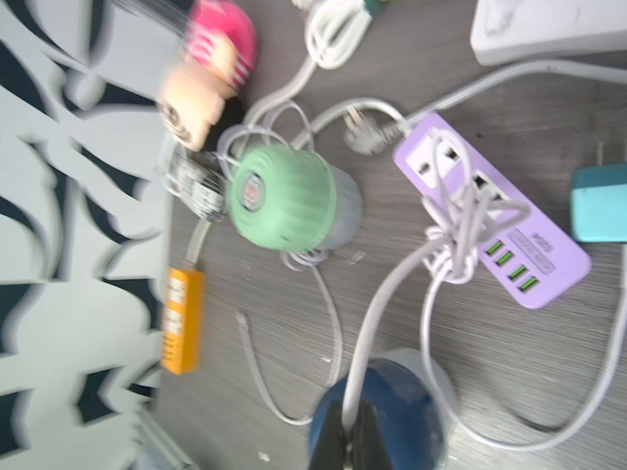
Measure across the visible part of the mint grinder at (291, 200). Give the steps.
True size ≈ 12.6 cm
Opposite edges: (229, 177), (358, 225)
Apparent size = √((358 - 229)² + (225 - 177)²) = 138 px
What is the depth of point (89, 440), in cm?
54.0
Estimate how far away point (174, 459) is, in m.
0.523
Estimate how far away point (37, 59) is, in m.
0.431
